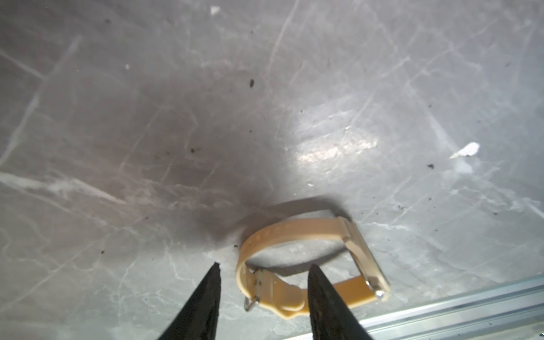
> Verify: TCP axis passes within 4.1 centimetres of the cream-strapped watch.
Yes
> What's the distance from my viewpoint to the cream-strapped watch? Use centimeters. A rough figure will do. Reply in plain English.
Somewhere near 11 centimetres.
